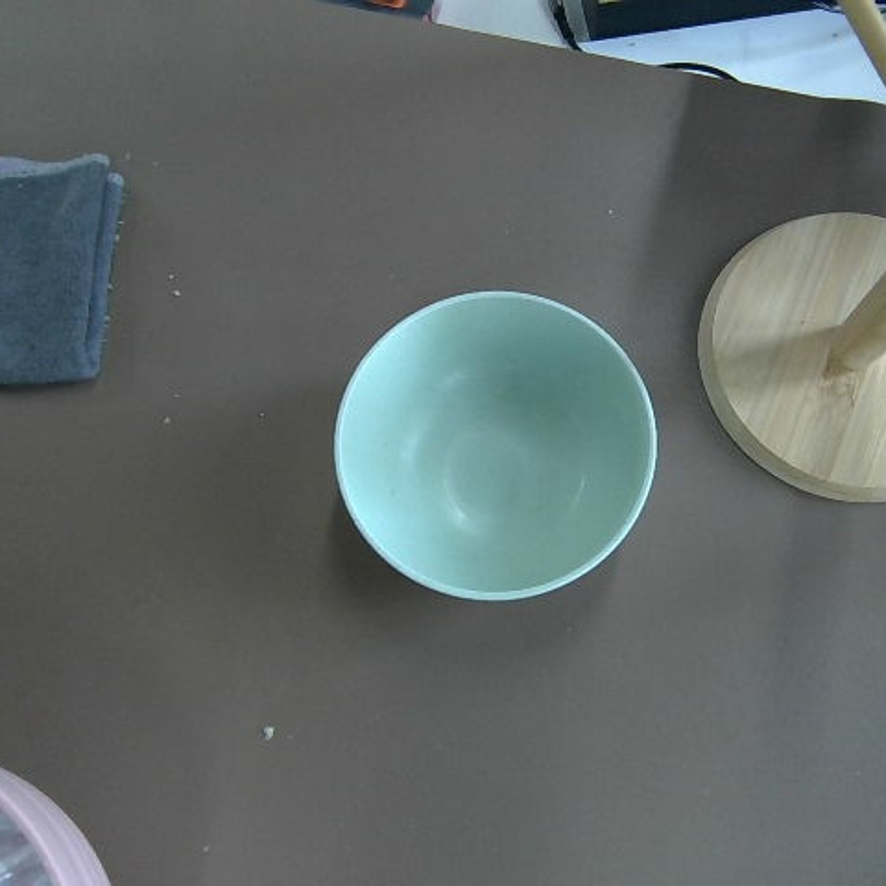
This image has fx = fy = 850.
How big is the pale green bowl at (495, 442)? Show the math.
Real size ≈ 13.3 cm
Opposite edges: (352, 517), (638, 374)
Size in the image = √((638 − 352)² + (517 − 374)²) = 320 px
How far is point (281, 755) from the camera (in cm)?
37.5
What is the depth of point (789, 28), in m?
0.600
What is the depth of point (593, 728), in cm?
37.8
